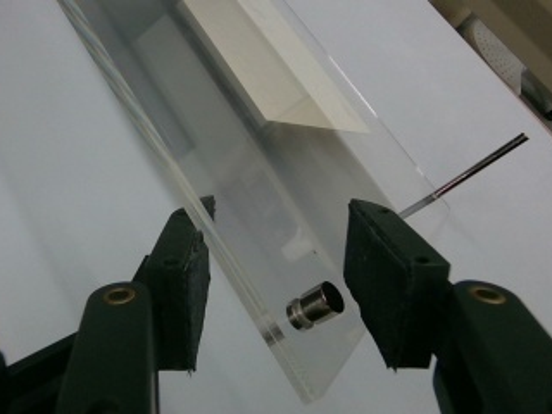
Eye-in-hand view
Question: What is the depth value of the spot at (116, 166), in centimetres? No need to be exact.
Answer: Roughly 19 centimetres.

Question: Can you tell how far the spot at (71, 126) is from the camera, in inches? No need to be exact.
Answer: Roughly 7 inches.

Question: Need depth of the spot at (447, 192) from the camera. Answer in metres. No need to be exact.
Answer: Roughly 0.29 metres.

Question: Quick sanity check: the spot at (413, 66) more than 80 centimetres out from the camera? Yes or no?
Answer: No.

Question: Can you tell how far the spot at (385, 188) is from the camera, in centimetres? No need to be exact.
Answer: Roughly 27 centimetres.

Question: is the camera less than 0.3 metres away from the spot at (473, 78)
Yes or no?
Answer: No.

